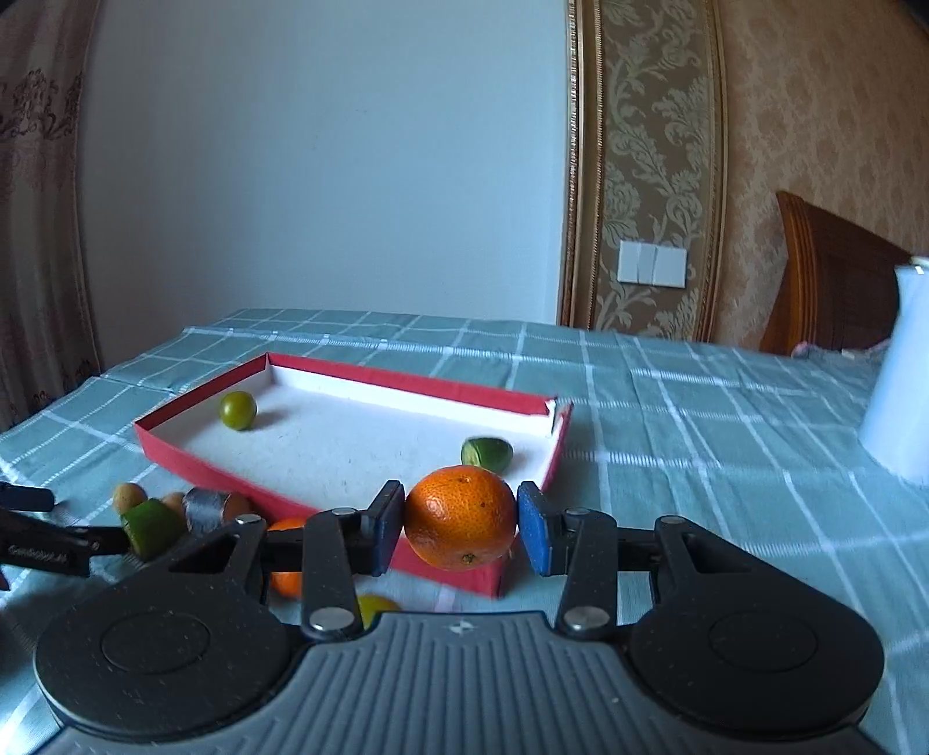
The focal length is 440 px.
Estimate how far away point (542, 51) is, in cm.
72.0
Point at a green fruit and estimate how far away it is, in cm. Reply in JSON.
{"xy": [492, 455], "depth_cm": 30.2}
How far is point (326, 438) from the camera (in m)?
0.354
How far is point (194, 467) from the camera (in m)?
0.263
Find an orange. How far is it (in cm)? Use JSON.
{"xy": [459, 514], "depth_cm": 11.8}
